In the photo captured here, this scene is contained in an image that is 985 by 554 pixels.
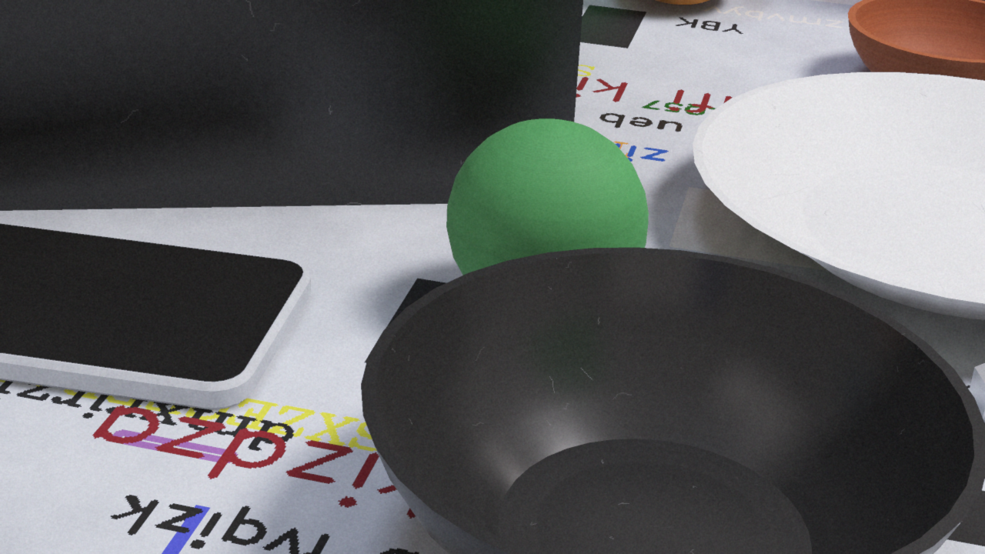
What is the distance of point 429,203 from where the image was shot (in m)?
0.493

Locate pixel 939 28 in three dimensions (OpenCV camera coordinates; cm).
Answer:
(18.6, -10.3, 62.5)

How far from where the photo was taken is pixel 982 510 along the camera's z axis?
36.0 cm

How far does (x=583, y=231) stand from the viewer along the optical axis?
1.300ft

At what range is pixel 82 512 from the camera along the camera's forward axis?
0.345 meters

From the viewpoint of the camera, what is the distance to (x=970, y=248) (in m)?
0.473

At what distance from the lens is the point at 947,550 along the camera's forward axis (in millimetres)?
347

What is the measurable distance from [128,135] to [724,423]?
21.2 centimetres

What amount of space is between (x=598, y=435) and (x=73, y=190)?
0.659ft

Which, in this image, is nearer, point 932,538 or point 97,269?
point 932,538

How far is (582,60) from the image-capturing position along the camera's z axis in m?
0.616

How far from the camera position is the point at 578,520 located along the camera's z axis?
0.344 metres

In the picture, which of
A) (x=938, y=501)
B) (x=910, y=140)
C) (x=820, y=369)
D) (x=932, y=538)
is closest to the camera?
(x=932, y=538)

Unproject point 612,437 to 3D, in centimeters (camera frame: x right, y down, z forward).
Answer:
(3.0, 4.0, 37.2)

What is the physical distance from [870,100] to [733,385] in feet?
0.675

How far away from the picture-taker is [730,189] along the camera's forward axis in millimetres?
467

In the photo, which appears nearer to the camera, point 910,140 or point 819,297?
point 819,297

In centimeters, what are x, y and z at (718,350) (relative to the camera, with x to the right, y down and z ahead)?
(5.7, 1.8, 37.7)

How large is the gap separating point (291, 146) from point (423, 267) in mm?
62

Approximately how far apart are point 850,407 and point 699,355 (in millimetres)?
41

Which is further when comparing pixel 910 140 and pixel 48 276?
pixel 910 140

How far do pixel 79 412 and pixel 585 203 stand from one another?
0.461ft

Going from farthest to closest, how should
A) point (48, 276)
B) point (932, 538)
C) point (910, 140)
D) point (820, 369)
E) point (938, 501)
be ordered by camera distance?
point (910, 140) > point (48, 276) > point (820, 369) > point (938, 501) > point (932, 538)
